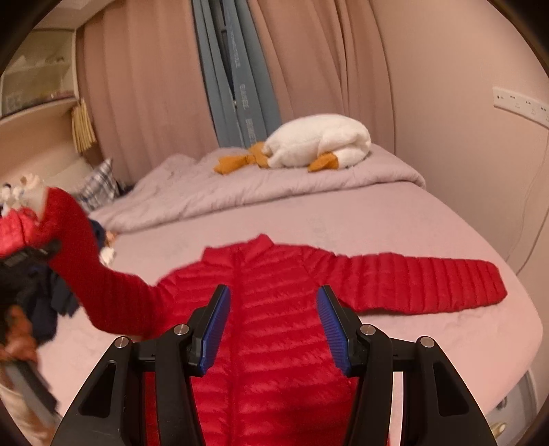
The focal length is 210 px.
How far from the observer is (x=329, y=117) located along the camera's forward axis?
2.446 feet

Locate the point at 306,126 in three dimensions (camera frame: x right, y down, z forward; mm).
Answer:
(132, -448, 769)

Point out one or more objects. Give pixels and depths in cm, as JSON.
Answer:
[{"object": "rumpled grey quilt", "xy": [275, 185], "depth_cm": 76.6}, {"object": "red quilted puffer jacket", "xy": [275, 309], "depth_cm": 36.5}, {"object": "white plush goose", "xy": [319, 141], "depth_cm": 75.0}]

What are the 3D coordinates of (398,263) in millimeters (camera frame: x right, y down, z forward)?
(249, 55, 371)

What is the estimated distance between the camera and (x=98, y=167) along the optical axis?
0.98 m

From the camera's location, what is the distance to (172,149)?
1303mm

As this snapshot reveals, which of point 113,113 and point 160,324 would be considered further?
point 113,113

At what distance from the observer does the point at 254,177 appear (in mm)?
809

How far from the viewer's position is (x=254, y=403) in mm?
224

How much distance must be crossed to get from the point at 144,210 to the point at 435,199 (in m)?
1.18

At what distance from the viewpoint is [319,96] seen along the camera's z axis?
1141 mm

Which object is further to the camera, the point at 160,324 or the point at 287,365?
the point at 160,324

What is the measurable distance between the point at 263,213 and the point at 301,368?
20.62 inches

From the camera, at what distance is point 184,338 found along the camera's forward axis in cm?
7.0

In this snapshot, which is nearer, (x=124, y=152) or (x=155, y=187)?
(x=155, y=187)

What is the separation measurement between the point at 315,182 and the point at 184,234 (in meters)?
0.51

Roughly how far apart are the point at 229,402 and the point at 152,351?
0.808 ft

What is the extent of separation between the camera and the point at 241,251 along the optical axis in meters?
0.51
